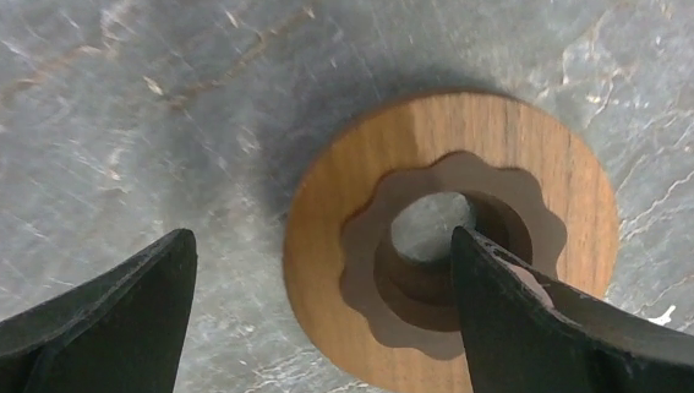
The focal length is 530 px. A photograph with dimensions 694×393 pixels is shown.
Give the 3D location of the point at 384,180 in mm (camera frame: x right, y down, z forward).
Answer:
(10, -4, 147)

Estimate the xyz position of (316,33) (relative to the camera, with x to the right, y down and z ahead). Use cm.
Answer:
(-0.9, -4.9, 15.7)

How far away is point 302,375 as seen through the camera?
8.02 inches

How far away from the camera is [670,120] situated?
0.174 meters

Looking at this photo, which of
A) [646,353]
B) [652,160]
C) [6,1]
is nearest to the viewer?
[646,353]

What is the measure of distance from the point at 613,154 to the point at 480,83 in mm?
52

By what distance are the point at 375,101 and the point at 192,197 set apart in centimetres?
6.8

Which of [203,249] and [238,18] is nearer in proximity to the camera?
[238,18]

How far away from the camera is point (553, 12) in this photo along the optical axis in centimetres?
15.9

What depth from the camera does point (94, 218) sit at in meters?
0.176

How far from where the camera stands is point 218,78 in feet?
0.528

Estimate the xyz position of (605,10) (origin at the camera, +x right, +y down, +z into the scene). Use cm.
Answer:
(7.8, -5.6, 16.0)

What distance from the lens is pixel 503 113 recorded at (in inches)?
5.61

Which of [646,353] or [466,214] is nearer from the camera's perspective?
[646,353]

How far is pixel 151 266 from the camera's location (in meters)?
0.110

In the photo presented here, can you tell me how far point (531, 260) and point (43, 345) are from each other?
130 millimetres

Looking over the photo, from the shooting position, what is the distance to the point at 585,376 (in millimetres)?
73

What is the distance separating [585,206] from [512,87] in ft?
0.139

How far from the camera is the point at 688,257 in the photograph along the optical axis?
0.634 feet

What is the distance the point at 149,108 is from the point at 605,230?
5.61 inches

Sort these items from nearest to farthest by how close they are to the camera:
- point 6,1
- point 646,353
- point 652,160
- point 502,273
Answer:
point 646,353
point 502,273
point 6,1
point 652,160

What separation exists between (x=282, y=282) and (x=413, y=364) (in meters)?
0.052
